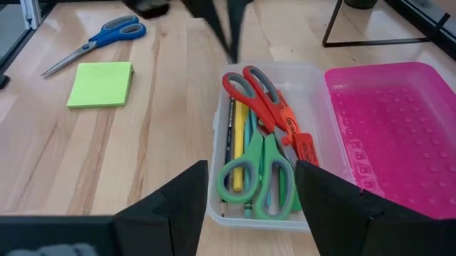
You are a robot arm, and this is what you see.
If the blue-handled scissors at <124, 28> were slid straight up to the top edge of the photo, would it still be in the right half?
no
Should a hand pushing the blue-handled scissors at <124, 28> toward the gripper rest on its left side, camera's view?
yes
Cropping in from just one edge, from which edge, top or bottom, would the green-handled scissors at <261, 141> survive longer than the blue-handled scissors at <124, 28>?
top
If the green-handled scissors at <261, 141> and the blue-handled scissors at <124, 28> were towed in a line straight toward the camera, would the blue-handled scissors at <124, 28> be in front?
no
If x were measured leftward from the right edge, which of the pink tray at <393, 99> and the image centre would have the higher x, the object or the centre?
the centre
